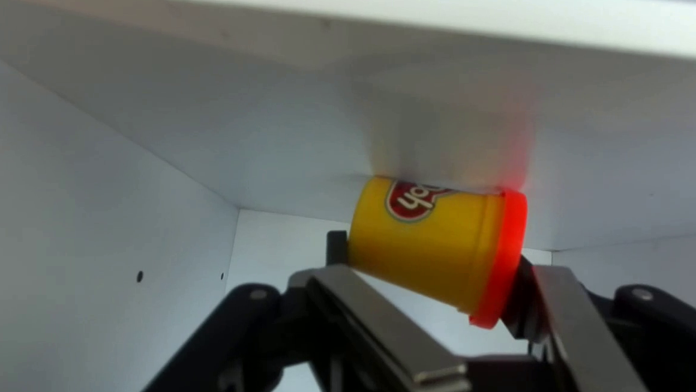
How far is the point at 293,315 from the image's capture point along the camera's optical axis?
11.0 centimetres

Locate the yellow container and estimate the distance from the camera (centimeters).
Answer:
[418,241], 14.6 centimeters

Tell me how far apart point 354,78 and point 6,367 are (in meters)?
0.13

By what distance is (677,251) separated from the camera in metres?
0.20

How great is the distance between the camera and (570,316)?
97 mm

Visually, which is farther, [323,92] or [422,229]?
[422,229]

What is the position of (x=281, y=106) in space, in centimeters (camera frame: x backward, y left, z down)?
(-11.2, 1.7, -2.3)

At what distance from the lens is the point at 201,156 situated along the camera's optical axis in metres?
0.18

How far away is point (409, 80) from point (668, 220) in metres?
0.14

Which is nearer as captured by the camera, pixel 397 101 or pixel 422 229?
pixel 397 101

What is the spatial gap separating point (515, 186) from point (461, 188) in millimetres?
20

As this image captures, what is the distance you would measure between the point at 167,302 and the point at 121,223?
6.9 cm

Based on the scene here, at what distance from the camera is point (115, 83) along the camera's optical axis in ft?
0.37

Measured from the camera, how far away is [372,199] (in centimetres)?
15.8

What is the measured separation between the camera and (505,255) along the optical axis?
134 millimetres

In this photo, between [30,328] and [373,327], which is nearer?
[373,327]

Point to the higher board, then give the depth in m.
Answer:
(249, 115), 0.122 m

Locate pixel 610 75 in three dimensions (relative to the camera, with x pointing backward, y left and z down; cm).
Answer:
(-7.6, -4.4, -2.0)

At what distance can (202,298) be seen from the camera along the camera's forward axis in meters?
0.27
